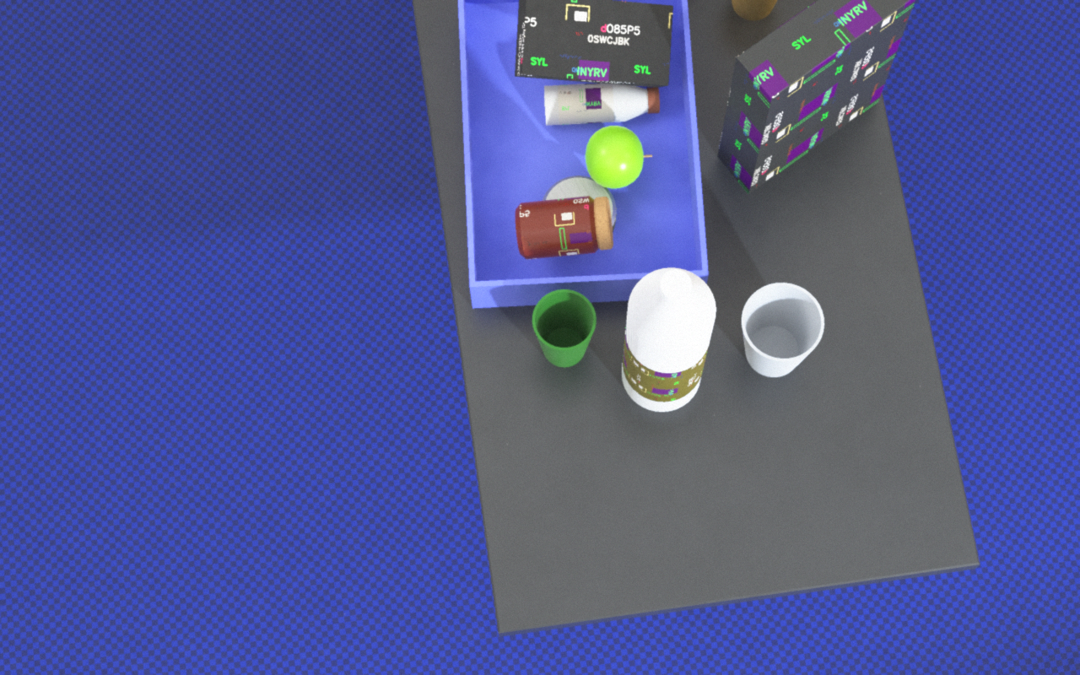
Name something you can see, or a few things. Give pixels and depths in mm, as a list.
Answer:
- jar (564,227): 2203 mm

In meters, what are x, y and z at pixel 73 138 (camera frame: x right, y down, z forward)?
(-0.688, -0.293, 2.999)

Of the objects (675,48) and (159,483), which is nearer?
(675,48)

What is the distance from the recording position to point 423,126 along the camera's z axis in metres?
2.998

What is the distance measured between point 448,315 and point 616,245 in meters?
0.654

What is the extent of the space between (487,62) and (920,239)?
33.65 inches

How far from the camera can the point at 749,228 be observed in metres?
2.307

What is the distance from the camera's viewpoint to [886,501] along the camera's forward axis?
2212mm

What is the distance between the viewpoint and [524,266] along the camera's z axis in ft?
7.524

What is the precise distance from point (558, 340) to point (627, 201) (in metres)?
0.184

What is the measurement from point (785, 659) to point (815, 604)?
3.40 inches

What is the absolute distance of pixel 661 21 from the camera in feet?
7.481

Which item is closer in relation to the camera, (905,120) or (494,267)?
(494,267)

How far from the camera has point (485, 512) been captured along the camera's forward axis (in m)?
2.214

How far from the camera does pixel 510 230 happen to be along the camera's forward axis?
230.6cm

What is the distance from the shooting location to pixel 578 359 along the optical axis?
2240mm

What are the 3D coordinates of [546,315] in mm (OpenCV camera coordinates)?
(7, -24, 2218)

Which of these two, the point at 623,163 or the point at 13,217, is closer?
the point at 623,163
